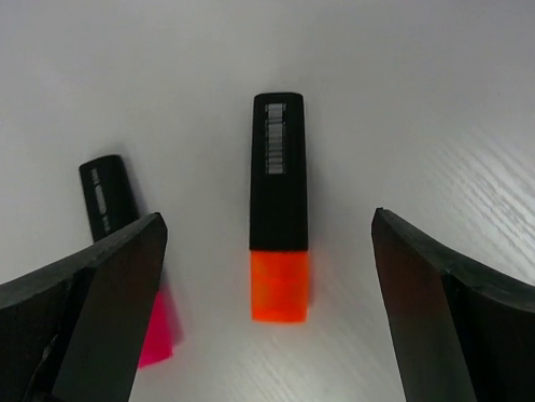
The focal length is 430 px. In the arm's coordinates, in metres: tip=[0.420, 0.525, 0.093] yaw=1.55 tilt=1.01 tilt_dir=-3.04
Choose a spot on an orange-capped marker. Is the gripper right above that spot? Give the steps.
Orange-capped marker: pixel (279, 261)
Spot straight below the gripper: (288, 219)
Offset right in the picture ~ -0.005 m
Offset up in the picture ~ -0.018 m
Picture right, in the arm's axes = (cos(yaw), sin(yaw)) = (cos(1.55), sin(1.55)) = (0.021, 1.000)
Picture up, in the arm's axes = (-sin(yaw), cos(yaw)) = (-1.000, 0.021)
Move = offset right * picture right + offset up * picture up = -0.005 * (0.021, 1.000) + (-0.018) * (-1.000, 0.021) = (0.018, -0.005) m
Goal = tip + move = (0.420, 0.525) + (0.018, -0.005) = (0.438, 0.520) m
Distance to move = sqrt(0.018**2 + (-0.005)**2) = 0.019 m
Lined up (within 0.02 m)? 0.019 < 0.02, so yes
